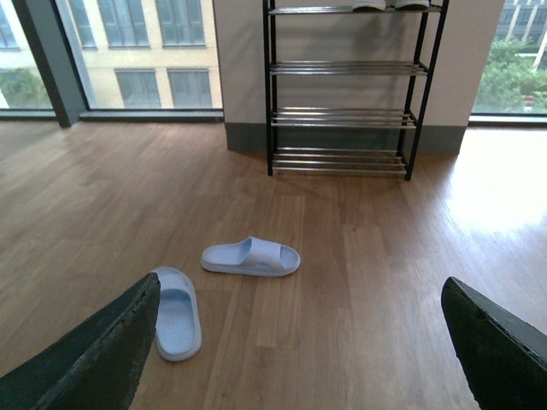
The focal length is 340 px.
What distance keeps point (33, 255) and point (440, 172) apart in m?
1.343

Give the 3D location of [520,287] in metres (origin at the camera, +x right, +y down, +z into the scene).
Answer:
(0.563, 0.179, 0.770)

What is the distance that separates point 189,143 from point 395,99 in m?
0.874

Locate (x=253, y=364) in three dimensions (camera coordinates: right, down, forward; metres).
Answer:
(-0.038, 0.290, 0.632)

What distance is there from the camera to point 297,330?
0.691 metres

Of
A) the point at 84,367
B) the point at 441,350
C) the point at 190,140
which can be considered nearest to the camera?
the point at 84,367

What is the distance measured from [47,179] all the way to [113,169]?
227 millimetres

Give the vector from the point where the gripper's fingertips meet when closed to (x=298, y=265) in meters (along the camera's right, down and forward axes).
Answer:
(0.052, 0.112, 0.718)

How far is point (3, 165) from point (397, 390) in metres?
1.565

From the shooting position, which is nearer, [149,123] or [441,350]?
[441,350]

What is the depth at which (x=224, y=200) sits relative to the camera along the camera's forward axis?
3.620 feet

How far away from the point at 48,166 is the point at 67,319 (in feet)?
2.800

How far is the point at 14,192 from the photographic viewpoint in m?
1.151

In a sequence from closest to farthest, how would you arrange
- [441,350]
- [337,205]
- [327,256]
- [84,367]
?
[84,367]
[441,350]
[327,256]
[337,205]

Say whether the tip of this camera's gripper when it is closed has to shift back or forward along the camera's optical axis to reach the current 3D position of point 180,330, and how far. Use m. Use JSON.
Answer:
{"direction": "forward", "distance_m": 0.571}

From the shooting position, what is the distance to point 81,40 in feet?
5.410

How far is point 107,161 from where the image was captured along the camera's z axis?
1.364 meters

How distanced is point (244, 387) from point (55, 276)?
555 mm

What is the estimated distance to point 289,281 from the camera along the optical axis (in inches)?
31.65

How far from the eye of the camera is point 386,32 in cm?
111.8

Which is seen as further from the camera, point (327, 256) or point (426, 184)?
point (426, 184)

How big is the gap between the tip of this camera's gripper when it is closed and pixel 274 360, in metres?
0.598

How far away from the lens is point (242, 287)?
0.792 metres

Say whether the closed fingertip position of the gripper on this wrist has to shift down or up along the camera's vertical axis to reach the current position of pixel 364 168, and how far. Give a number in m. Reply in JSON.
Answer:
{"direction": "up", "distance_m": 0.175}

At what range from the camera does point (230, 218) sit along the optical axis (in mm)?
1019

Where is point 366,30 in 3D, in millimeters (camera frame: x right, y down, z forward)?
(305, -592, 1117)

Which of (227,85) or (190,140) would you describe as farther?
(190,140)
